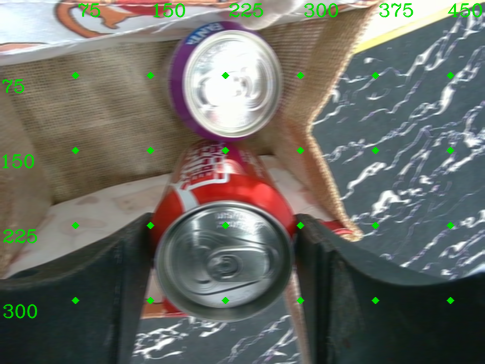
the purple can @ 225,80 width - 0.058 m
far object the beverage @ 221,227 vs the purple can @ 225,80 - the purple can
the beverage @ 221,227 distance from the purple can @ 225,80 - 0.081 m
